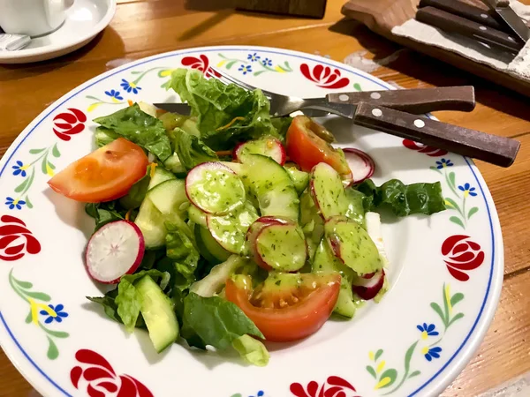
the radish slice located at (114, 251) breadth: 34 mm
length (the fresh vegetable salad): 207 mm
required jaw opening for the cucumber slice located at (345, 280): 20 mm
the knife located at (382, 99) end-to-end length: 195 mm
